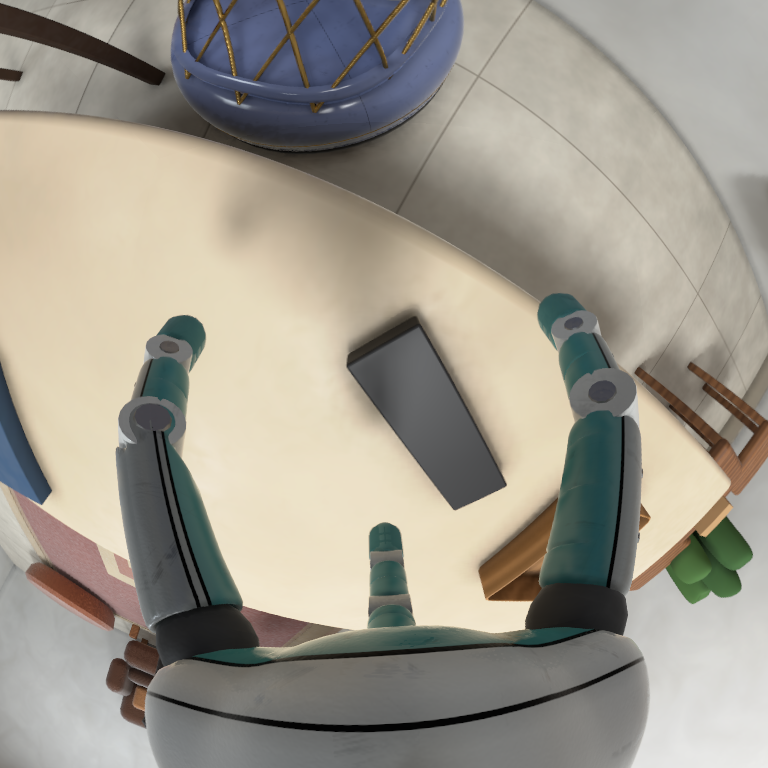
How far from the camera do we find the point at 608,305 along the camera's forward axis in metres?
0.79

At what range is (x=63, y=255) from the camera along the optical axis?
152 mm

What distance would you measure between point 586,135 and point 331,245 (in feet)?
2.82

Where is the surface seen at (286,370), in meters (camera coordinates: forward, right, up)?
(0.211, -0.063, 0.009)

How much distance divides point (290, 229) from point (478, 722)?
199 mm

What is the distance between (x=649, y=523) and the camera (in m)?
0.36

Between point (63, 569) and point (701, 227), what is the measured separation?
14.496 feet

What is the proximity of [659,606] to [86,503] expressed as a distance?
7.414 feet

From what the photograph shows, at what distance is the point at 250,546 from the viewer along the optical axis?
1.009 feet

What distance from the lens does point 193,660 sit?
0.03 metres

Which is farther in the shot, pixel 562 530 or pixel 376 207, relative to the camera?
pixel 376 207

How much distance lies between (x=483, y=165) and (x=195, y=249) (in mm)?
698

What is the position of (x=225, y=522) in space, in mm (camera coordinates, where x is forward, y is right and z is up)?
(287, -158, -138)

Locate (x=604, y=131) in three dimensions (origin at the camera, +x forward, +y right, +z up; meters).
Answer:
(0.549, 0.570, 0.653)

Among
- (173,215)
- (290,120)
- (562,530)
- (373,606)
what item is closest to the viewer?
(562,530)

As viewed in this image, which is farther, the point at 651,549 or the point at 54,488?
the point at 651,549

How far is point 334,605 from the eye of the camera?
0.39 m

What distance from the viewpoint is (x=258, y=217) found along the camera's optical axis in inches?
6.41

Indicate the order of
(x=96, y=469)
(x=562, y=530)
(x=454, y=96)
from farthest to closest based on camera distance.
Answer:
(x=454, y=96), (x=96, y=469), (x=562, y=530)

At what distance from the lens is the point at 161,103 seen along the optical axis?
0.47 m

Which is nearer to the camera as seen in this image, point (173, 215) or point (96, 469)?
point (173, 215)

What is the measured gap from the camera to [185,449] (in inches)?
9.44

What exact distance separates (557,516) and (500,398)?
18.2cm
